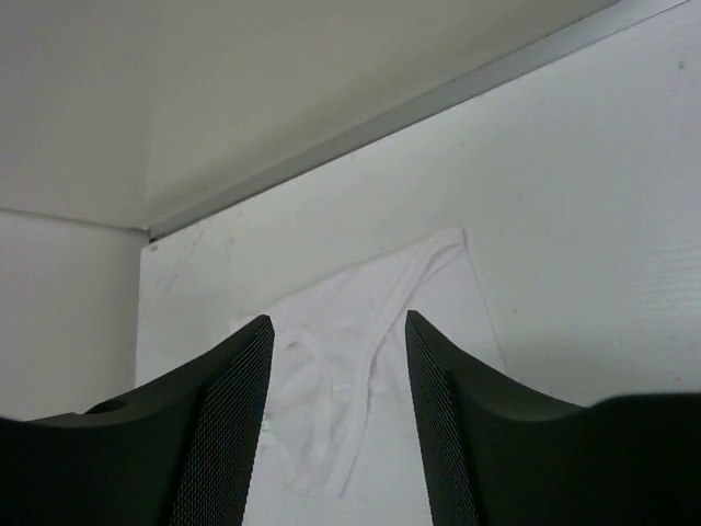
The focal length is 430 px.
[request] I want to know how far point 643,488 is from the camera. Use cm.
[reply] 3.3
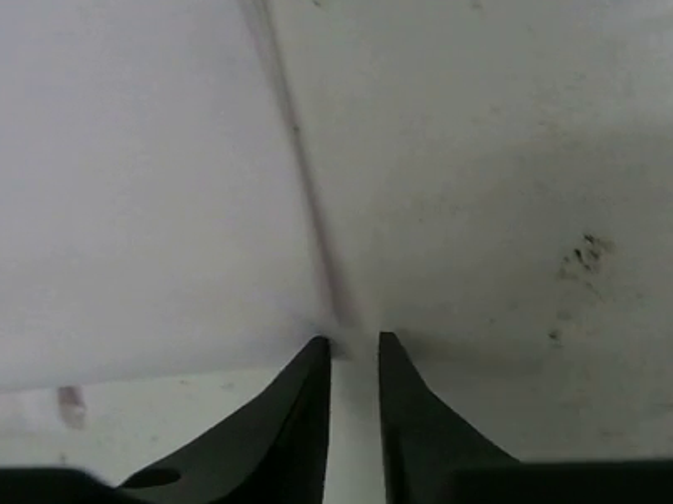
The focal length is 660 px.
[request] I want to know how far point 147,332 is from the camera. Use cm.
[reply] 19.7
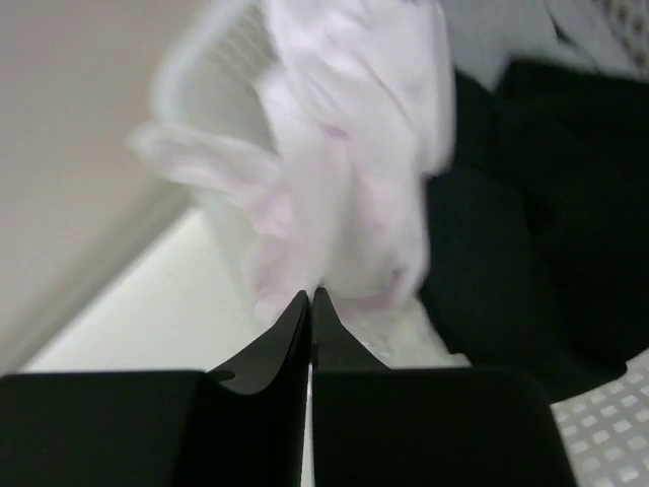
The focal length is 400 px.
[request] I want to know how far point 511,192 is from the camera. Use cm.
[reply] 19.8
